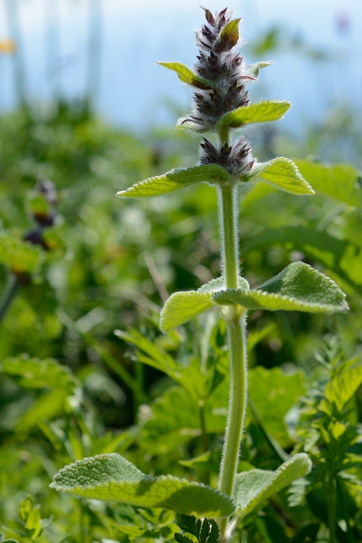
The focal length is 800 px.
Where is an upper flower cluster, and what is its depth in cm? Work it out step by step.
Position in the image: (218, 71)
Opposite edges: (213, 128), (224, 9)
Span in the image = sqrt((224 - 213)^2 + (128 - 9)^2) = 120 px
True span ≈ 4.6 cm
Depth = focal length * true span / span in the image = 800 * 4.6 / 120 = 30.7 cm
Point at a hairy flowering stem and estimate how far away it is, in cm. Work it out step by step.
Position in the image: (234, 344)
Opposite edges: (223, 540), (231, 187)
Span in the image = sqrt((231 - 223)^2 + (540 - 187)^2) = 353 px
True span ≈ 13.5 cm
Depth = focal length * true span / span in the image = 800 * 13.5 / 353 = 30.6 cm
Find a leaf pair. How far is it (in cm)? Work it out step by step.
Position in the image: (174, 490)
Opposite edges: (52, 483), (304, 474)
Span in the image = sqrt((304 - 52)^2 + (483 - 474)^2) = 252 px
True span ≈ 9.2 cm
Depth = focal length * true span / span in the image = 800 * 9.2 / 252 = 29.2 cm
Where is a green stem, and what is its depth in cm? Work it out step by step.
Position in the image: (229, 233)
Opposite edges: (226, 184), (231, 287)
Span in the image = sqrt((231 - 226)^2 + (287 - 184)^2) = 103 px
True span ≈ 3.9 cm
Depth = focal length * true span / span in the image = 800 * 3.9 / 103 = 30.3 cm
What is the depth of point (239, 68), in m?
0.304
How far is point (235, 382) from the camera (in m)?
0.304
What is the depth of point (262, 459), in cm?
37.3
